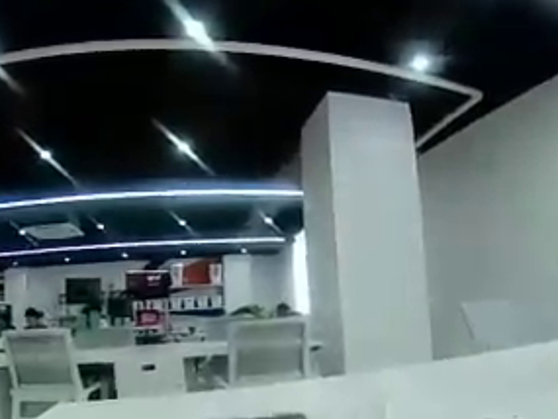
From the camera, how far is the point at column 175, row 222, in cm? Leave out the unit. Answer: 542.6
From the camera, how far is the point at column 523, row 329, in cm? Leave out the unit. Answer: 129.8
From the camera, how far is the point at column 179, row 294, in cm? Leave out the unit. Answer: 488.5
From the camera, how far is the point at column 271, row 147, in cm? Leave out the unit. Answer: 423.4
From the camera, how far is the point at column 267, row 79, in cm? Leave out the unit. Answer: 330.0
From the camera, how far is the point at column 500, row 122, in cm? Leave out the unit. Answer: 285.1
